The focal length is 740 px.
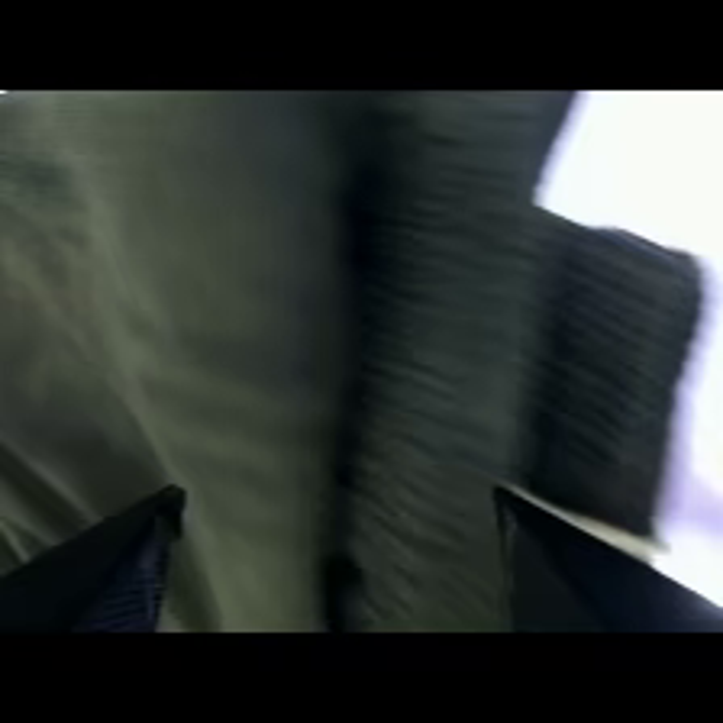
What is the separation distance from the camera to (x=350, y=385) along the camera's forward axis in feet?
0.697

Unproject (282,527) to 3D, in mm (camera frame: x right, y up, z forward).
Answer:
(-10, -40, 230)

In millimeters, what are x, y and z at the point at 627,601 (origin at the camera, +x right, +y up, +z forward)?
(47, -31, 112)

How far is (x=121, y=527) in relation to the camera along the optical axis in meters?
0.139

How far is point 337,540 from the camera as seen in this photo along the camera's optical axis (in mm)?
229

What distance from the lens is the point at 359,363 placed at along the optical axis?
21.0 centimetres

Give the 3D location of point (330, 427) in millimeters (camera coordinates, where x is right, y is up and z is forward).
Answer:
(5, -8, 217)

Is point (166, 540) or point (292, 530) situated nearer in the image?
point (166, 540)

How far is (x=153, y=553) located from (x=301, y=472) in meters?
0.081

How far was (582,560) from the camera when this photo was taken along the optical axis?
127 millimetres

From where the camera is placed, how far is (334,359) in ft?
0.694

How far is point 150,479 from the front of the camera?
0.911 feet

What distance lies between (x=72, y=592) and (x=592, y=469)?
0.477 feet

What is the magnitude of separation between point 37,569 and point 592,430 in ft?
0.477

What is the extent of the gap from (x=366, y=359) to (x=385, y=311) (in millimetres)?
15

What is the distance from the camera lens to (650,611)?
0.109 metres

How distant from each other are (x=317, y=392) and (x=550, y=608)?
99 millimetres

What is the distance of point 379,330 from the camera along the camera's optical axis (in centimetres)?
20.4
